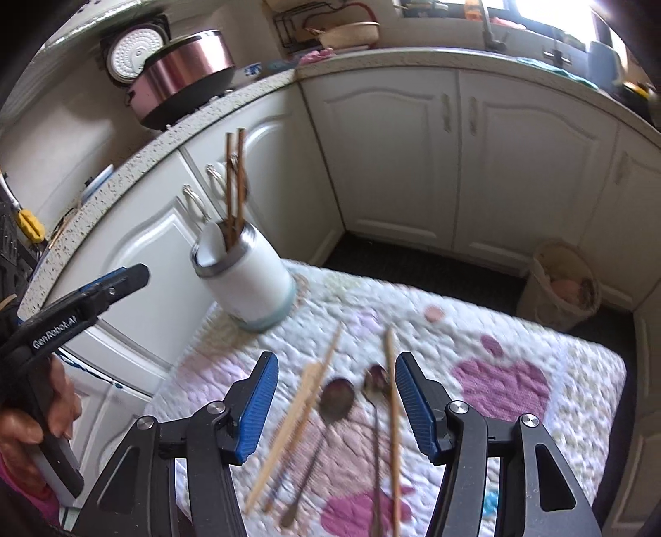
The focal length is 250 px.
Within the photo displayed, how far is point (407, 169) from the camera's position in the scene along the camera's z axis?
0.699 metres

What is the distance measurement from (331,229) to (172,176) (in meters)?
0.681

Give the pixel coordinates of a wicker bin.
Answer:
[564,284]

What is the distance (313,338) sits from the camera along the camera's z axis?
30.7 cm

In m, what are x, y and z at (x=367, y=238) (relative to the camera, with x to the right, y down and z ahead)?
(0.148, -0.234, 1.074)

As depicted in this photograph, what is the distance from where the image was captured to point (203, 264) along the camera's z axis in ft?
0.827

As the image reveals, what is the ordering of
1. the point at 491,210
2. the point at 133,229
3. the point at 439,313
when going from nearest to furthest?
the point at 439,313 < the point at 133,229 < the point at 491,210

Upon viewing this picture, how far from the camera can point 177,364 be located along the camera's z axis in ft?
1.091

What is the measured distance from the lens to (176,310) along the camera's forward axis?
489 millimetres

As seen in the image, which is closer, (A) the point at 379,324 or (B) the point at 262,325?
(A) the point at 379,324

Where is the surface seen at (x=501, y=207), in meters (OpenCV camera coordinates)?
(0.514, -0.261, 0.623)

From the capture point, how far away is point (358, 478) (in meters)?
0.202

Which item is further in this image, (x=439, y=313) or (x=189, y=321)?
(x=189, y=321)

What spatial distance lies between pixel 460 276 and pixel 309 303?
2.438 feet

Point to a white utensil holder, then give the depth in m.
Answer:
(247,281), 0.272 m

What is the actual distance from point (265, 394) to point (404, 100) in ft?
2.366

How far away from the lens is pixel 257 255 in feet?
0.890

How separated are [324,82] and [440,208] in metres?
0.543

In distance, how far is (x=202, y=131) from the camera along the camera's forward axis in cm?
40.6
